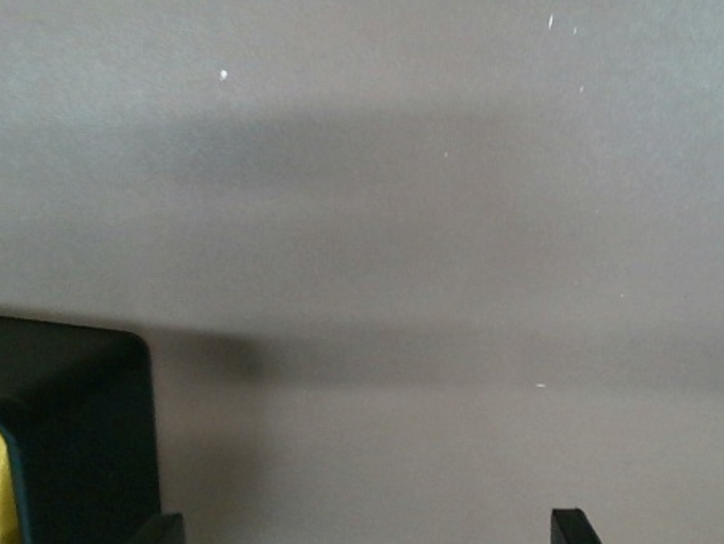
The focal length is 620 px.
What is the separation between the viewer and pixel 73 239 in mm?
320

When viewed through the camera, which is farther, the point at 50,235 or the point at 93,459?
the point at 50,235

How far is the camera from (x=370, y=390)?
30.1 cm

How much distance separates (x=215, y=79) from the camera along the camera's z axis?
11.10 inches

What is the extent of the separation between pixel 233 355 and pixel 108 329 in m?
0.067

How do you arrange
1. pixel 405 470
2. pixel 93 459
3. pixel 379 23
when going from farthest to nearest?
pixel 405 470, pixel 93 459, pixel 379 23

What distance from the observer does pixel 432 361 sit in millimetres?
290

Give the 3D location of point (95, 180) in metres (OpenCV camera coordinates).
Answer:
(-0.127, -0.044, 0.309)

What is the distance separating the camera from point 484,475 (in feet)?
0.978

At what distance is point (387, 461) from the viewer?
309 millimetres

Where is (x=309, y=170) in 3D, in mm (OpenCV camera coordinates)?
(-23, -45, 282)

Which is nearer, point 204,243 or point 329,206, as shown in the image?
point 329,206

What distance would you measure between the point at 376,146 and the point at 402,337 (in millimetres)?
88

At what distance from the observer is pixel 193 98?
11.28 inches

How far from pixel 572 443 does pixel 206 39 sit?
9.70 inches

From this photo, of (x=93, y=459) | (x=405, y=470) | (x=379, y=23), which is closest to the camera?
(x=379, y=23)

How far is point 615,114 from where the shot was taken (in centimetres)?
24.4

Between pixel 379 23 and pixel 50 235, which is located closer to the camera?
pixel 379 23

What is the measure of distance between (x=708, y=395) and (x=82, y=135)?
0.311 meters

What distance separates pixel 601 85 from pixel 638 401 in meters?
0.139

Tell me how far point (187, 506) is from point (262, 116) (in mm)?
216

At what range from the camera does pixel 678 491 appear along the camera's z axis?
0.276 metres

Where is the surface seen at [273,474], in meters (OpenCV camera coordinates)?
(-0.046, 0.107, 0.328)
